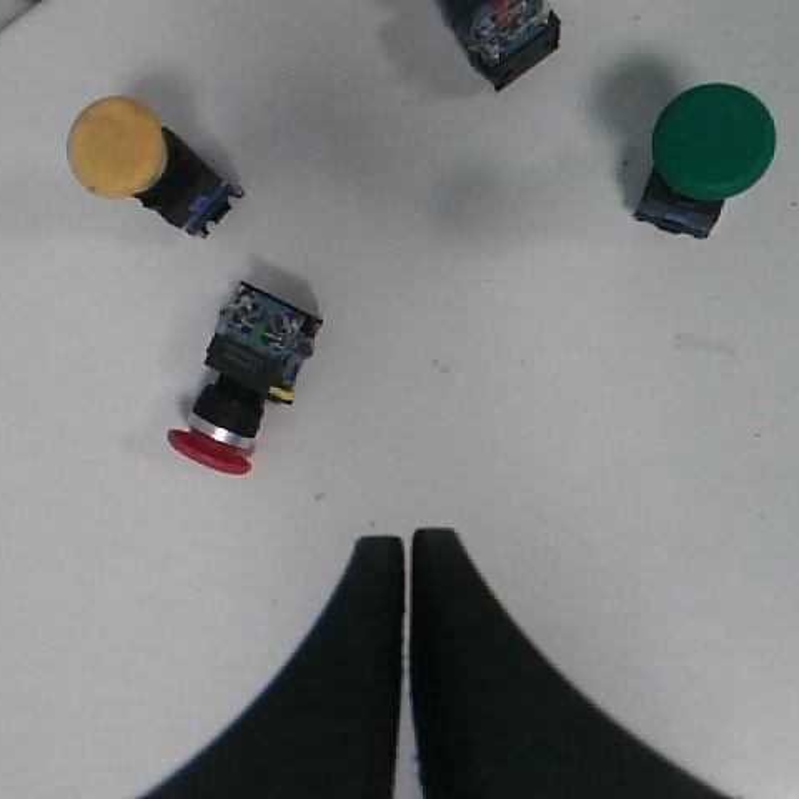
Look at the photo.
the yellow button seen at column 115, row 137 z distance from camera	305mm
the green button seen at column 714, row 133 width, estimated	38mm
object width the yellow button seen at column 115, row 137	37mm
